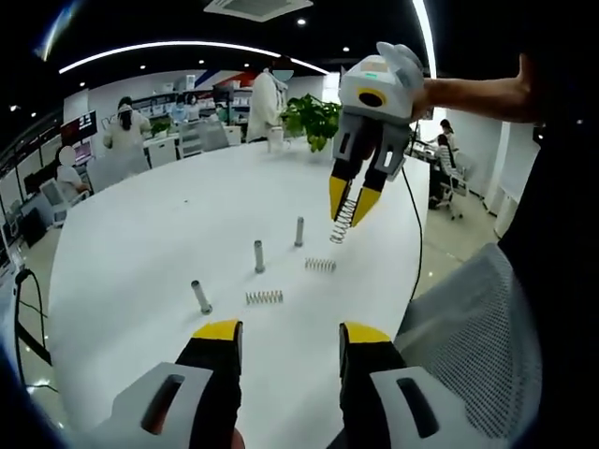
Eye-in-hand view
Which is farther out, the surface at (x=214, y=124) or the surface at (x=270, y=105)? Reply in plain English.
Of the surface at (x=214, y=124) and the surface at (x=270, y=105), the more distant from the viewpoint is the surface at (x=214, y=124).
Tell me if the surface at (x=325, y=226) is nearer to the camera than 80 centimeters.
yes
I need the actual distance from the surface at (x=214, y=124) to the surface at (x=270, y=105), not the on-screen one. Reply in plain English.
The actual distance between the surface at (x=214, y=124) and the surface at (x=270, y=105) is close to 152.1 centimeters.
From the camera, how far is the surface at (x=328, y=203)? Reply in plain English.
From the lens, the surface at (x=328, y=203) is about 54.0 centimeters away.
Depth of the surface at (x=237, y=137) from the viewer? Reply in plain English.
Relative to the camera, the surface at (x=237, y=137) sits at a depth of 308.0 centimeters.
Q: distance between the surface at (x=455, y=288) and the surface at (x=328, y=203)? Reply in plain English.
Straight-line distance, the surface at (x=455, y=288) to the surface at (x=328, y=203): 39.9 centimeters.
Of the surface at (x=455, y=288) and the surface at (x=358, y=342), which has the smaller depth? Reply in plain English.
Between the surface at (x=455, y=288) and the surface at (x=358, y=342), the one closer to the camera is the surface at (x=358, y=342).
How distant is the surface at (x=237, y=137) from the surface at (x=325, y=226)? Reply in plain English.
Going straight from the surface at (x=325, y=226) to the surface at (x=237, y=137) covers 328.9 centimeters.
